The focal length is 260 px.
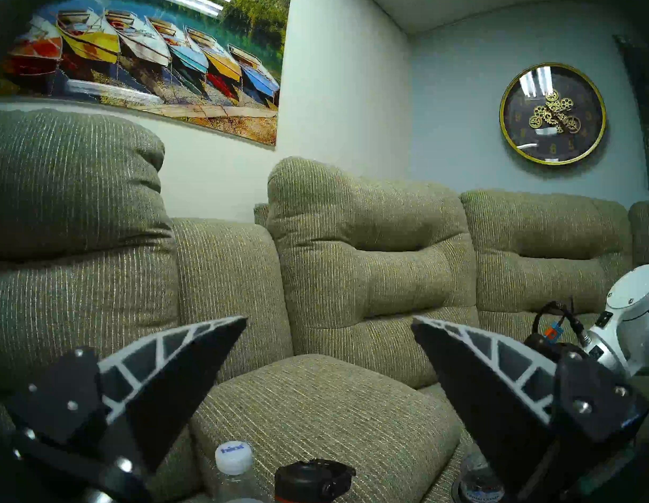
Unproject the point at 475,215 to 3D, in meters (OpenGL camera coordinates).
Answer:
(0.563, 0.135, -0.919)

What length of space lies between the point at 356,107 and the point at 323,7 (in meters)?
0.538

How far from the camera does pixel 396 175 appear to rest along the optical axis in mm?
1653

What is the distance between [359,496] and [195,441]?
0.277 meters

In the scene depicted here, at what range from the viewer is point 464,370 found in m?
0.076

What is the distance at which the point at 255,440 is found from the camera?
298 mm

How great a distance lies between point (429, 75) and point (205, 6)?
147.1cm

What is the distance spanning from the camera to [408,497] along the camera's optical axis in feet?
0.796

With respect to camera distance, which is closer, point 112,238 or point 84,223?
point 84,223

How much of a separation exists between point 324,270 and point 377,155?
3.588 feet

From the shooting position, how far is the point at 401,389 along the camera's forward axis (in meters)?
0.420

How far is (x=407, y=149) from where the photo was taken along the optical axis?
1731mm

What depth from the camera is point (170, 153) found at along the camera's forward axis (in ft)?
2.482

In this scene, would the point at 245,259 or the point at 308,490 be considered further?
the point at 245,259

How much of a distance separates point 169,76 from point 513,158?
162.8 centimetres

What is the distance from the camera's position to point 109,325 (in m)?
0.321

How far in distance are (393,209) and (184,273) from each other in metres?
0.594

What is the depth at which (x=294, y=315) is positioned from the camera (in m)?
0.673

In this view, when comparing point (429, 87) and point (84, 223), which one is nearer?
point (84, 223)

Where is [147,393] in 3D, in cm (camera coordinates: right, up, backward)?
(-4.7, -3.8, -6.1)

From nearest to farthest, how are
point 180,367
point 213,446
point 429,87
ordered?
point 180,367, point 213,446, point 429,87

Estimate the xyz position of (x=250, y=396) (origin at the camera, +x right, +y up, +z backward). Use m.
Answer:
(-0.117, -0.228, -0.389)

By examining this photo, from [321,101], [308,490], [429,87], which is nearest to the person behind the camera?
[308,490]
